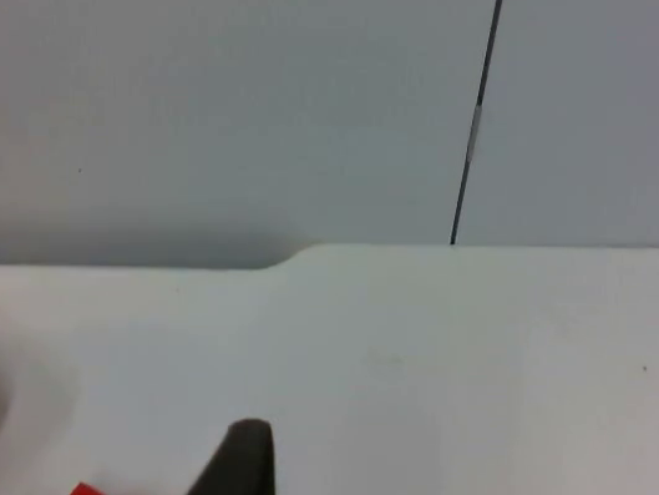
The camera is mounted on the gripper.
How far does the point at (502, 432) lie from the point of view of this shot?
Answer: 528 millimetres
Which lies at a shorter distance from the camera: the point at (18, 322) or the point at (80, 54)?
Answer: The point at (80, 54)
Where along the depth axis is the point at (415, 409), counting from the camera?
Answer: 540 millimetres
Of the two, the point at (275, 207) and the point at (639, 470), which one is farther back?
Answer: The point at (275, 207)
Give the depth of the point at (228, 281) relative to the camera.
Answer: 620 millimetres
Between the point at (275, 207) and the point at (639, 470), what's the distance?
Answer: 321 millimetres
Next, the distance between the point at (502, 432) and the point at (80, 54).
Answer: 379 millimetres
